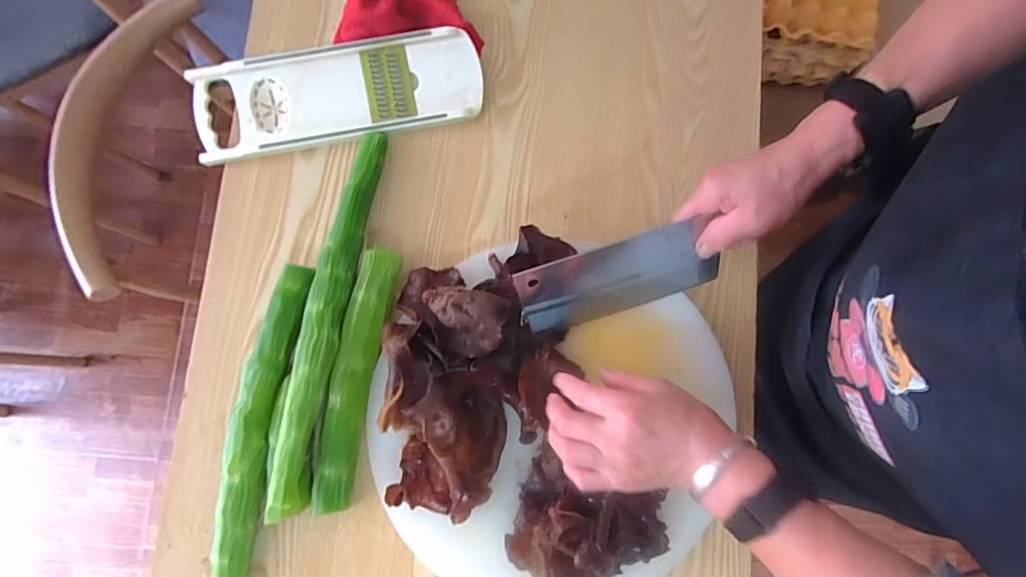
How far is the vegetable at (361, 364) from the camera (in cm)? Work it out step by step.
Edges: (383, 248), (324, 515)
Physical size ≈ 27.7 cm
Apparent size = √((383 - 324)² + (515 - 248)²) = 273 px
Focal length ≈ 500 px
Distance from the camera = focal length · physical size / apparent size = 500 · 27.7 / 273 = 50.7 cm
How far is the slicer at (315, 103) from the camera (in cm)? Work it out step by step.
Edges: (192, 117), (481, 64)
Physical size ≈ 32.7 cm
Apparent size = √((481 - 192)² + (117 - 64)²) = 294 px
Distance from the camera = focal length · physical size / apparent size = 500 · 32.7 / 294 = 55.6 cm
